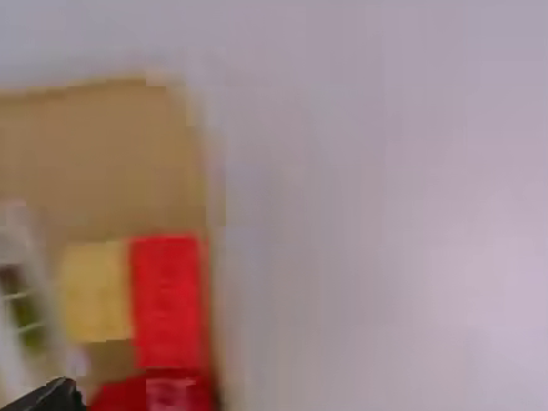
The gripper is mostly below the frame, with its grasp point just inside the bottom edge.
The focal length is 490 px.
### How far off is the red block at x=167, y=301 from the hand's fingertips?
I estimate 15.5 centimeters.

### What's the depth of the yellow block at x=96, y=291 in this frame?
Around 22.9 centimeters.

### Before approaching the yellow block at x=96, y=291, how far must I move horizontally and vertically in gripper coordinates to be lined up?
Shift 10.4 centimeters to the left and 5.4 centimeters down.

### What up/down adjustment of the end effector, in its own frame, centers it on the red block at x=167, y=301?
The TCP, moving up or down in the gripper's frame to center on the red block at x=167, y=301, needs to go 6.0 centimeters down.

